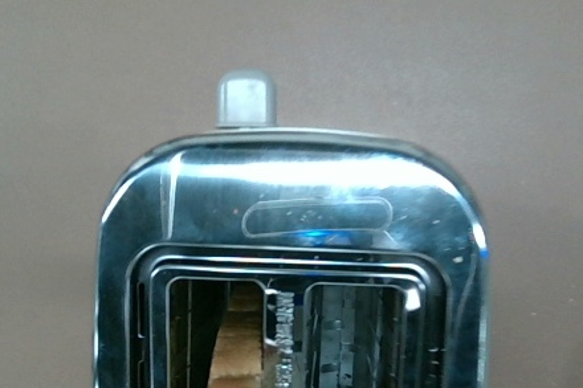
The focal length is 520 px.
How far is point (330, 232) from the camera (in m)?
0.185
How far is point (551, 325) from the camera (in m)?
0.368
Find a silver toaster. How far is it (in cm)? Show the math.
Pixel: (355, 233)
Edges: (97, 317), (485, 317)
Size in pixels = 485 − 97 = 388 px
Real size ≈ 14.7 cm
Depth = focal length × real size / size in pixels = 520 × 14.7 / 388 = 19.7 cm
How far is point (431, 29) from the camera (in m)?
0.348
